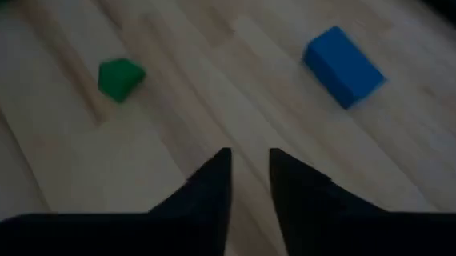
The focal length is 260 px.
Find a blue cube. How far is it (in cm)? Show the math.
Position in the image: (346, 73)
Edges: (317, 38), (365, 95)
Span in the image = √((365 − 317)² + (95 − 38)²) = 75 px
Physical span ≈ 6.0 cm
Depth = focal length × physical span / span in the image = 260 × 6.0 / 75 = 20.8 cm
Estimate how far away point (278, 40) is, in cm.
24.7
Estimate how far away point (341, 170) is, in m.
0.211
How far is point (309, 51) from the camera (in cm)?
22.1
